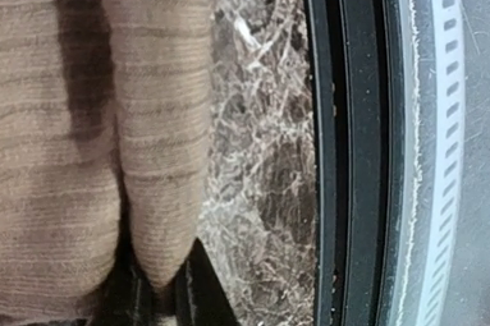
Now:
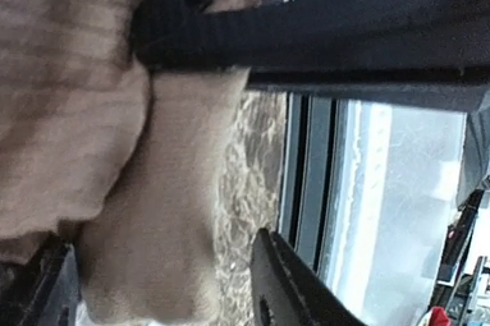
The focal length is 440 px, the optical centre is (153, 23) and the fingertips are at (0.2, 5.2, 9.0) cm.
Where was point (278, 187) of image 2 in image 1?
[313, 236]
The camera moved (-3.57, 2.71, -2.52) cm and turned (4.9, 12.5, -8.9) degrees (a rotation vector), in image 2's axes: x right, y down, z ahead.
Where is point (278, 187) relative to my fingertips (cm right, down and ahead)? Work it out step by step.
Match in image 1: (313, 236)
Lens distortion: too large to triangulate
Depth by eye ≈ 16.0 cm
Right of the camera ≈ 4.9 cm
Down from the camera ≈ 6.4 cm
Offset = (right, down, depth) − fingertips = (4.9, 6.4, 16.0) − (0.2, 5.2, 9.0) = (4.7, 1.2, 7.0) cm
Would the fingertips close on that exact spot? no
